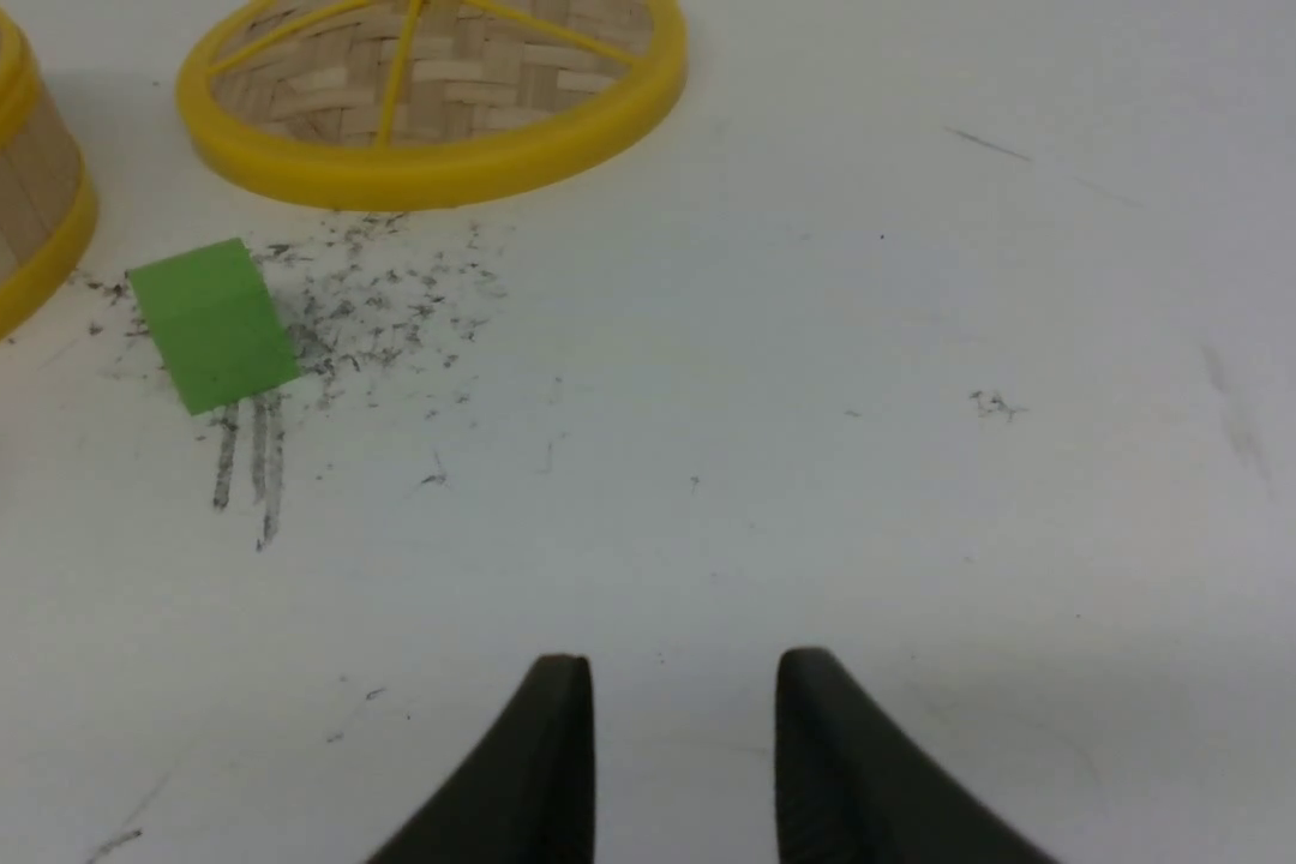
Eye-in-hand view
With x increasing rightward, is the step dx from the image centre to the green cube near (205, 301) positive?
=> No.
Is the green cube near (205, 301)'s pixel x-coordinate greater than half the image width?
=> No.
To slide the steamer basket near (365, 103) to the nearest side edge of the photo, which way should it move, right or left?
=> Left.
